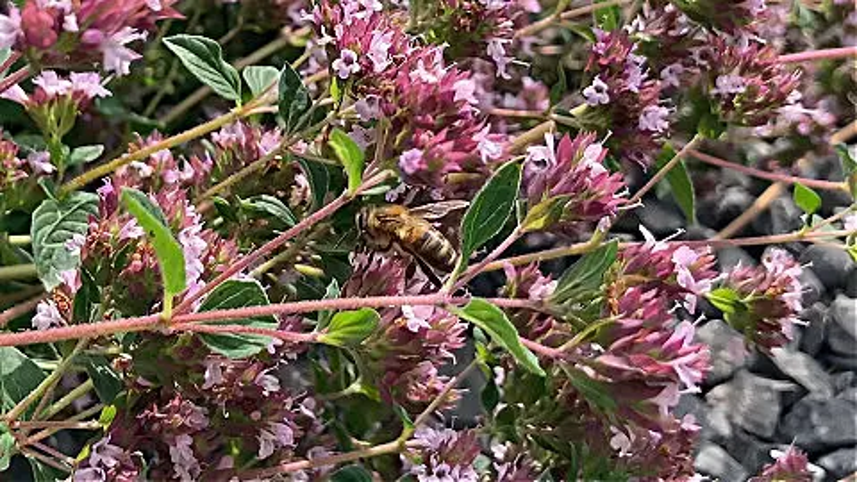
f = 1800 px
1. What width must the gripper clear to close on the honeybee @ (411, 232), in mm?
approximately 5mm
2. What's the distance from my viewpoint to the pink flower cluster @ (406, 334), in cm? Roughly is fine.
approximately 19cm
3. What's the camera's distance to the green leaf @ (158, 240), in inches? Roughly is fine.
approximately 7in
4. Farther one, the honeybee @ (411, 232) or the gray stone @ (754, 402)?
the gray stone
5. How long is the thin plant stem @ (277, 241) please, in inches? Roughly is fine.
approximately 1in
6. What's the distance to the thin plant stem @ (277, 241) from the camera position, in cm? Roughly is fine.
approximately 19cm
